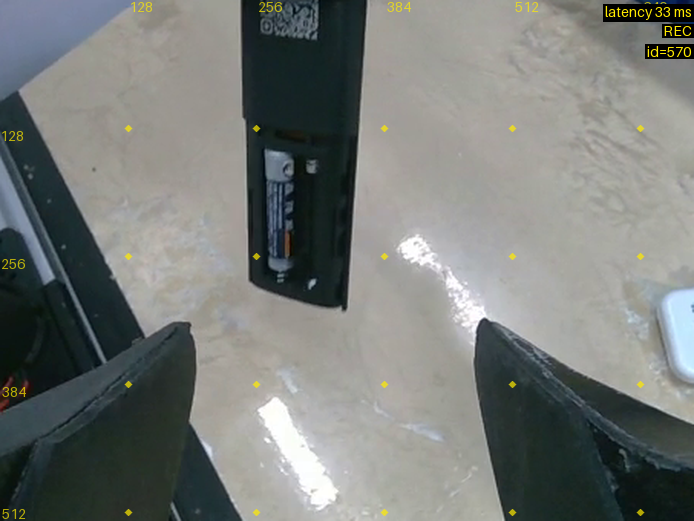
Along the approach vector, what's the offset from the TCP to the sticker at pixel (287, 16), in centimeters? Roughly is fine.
8 cm
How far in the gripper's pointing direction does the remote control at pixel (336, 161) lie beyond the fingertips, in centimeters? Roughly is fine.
6 cm
